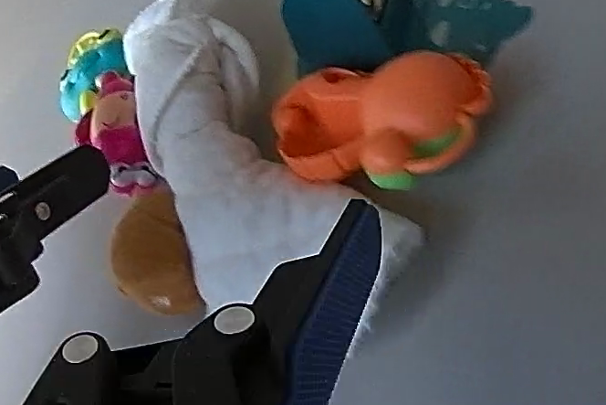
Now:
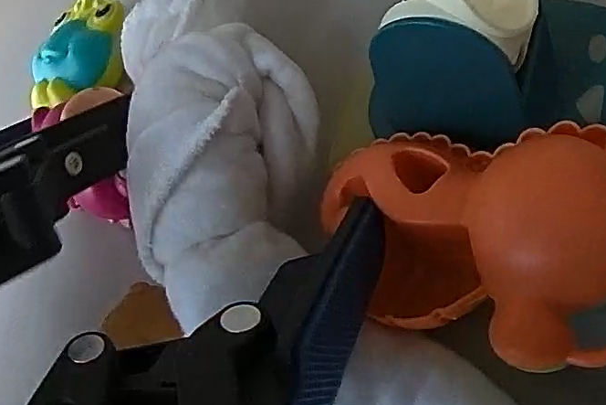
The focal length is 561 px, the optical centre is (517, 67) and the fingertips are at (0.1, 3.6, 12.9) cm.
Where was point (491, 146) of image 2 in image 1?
[374, 67]
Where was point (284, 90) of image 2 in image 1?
[234, 50]
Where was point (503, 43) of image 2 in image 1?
out of view
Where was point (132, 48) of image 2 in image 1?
[135, 49]
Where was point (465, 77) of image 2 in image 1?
[340, 18]
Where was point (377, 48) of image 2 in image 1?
[286, 9]
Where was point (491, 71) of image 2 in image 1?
[353, 10]
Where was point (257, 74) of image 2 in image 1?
[216, 40]
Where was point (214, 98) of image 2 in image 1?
[188, 52]
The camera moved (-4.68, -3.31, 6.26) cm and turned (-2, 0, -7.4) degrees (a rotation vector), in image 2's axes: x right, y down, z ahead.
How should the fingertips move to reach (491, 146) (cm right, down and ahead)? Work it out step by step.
In image 1: (374, 67)
Lens distortion: small
Corrected for the turn = (374, 67) rotated by (2, 0, 7.4) degrees = (376, 29)
Parallax in y = 29 − 146 = -117 px
Pixels from centre = 29 − 67 = -38 px
Depth = (focal length × move down − pixels from centre × move ahead) ÷ parallax = (561 × (-3.31) − (-38) × 6.26) ÷ (-117) = (-1856.91 − (-237.88)) ÷ (-117) = -1619.03 ÷ (-117) = 13.8 cm
Right of the camera = (x − centre x) × depth ÷ focal length = (491 − 517) × 13.8 ÷ 561 = -0.6 cm
Down from the camera = (y − centre y) × depth ÷ focal length = (146 − 67) × 13.8 ÷ 561 = 1.9 cm
Offset = (right, down, depth) − fingertips = (-0.6, 1.9, 13.8) − (0.1, 3.6, 12.9) = (-0.7, -1.7, 0.9) cm
Would the fingertips close on that exact spot? maybe
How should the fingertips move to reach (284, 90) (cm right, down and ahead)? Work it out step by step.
In image 1: (234, 50)
Lens distortion: too large to triangulate
Depth by eye ≈ 13.0 cm
Right of the camera ≈ -5.8 cm
Down from the camera ≈ 0.6 cm
Offset = (right, down, depth) − fingertips = (-5.8, 0.6, 13.0) − (0.1, 3.6, 12.9) = (-5.9, -3.0, 0.1) cm
Would the fingertips close on that exact spot? no
